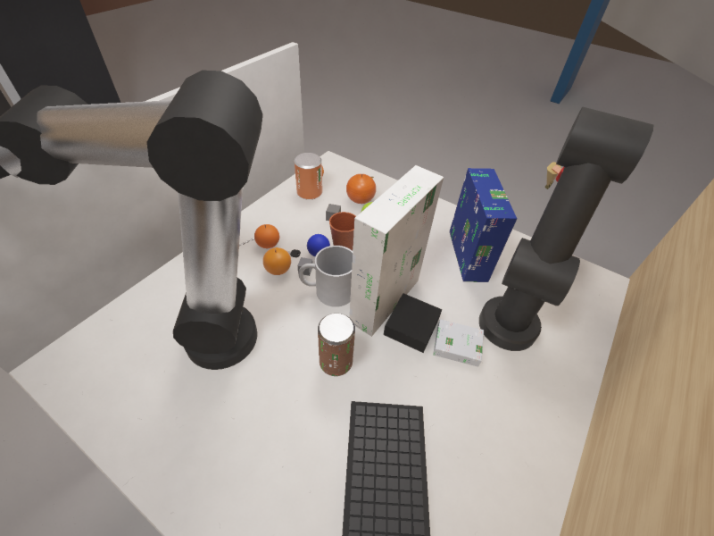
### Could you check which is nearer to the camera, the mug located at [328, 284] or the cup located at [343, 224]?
The mug.

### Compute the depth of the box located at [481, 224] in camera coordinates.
81.8 centimetres.

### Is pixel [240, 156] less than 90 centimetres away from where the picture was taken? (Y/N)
Y.

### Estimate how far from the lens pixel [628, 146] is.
57.7 centimetres.

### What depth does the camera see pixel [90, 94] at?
223.8 centimetres.

